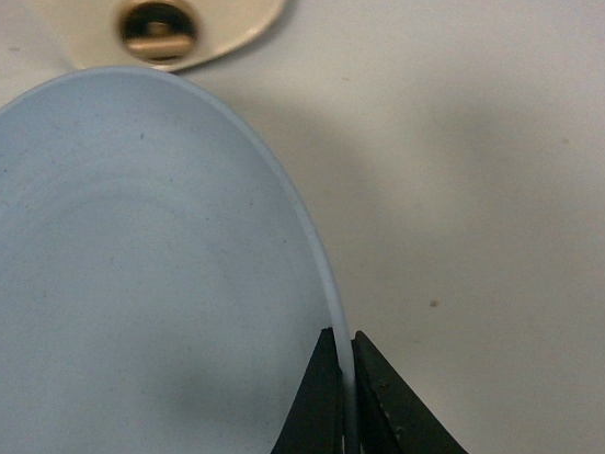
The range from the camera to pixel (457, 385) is 180 millimetres.
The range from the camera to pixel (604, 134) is 212 millimetres.
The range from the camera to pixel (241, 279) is 128 millimetres.
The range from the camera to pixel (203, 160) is 139 millimetres.
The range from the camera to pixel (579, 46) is 231 millimetres.
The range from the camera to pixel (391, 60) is 240 millimetres.
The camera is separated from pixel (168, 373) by 131 millimetres.
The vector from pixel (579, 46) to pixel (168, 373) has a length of 251 millimetres.
